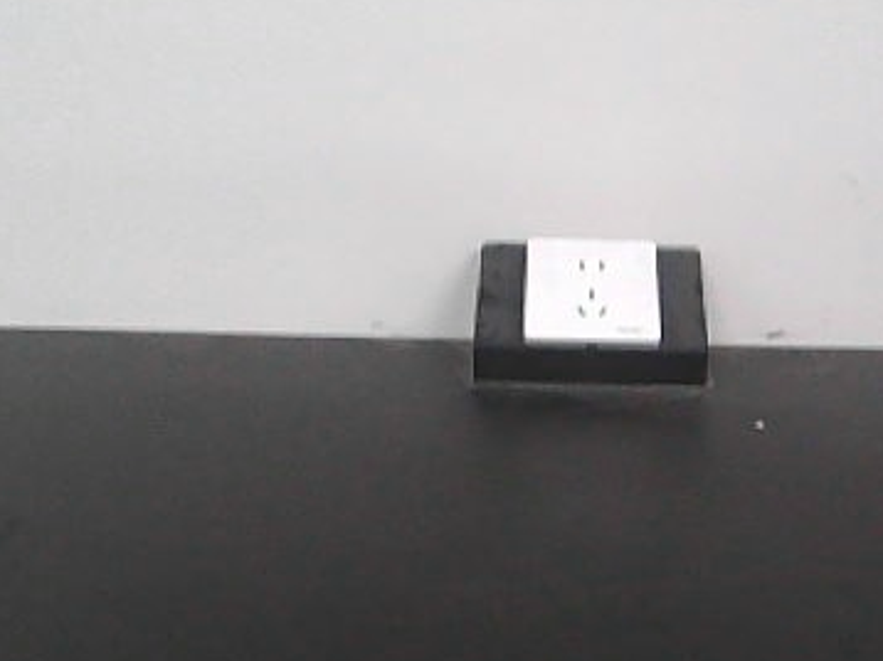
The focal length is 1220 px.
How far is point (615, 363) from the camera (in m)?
0.757
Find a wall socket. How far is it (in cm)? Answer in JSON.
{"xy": [590, 292], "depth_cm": 77.6}
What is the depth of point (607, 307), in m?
0.770
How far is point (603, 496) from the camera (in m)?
0.611
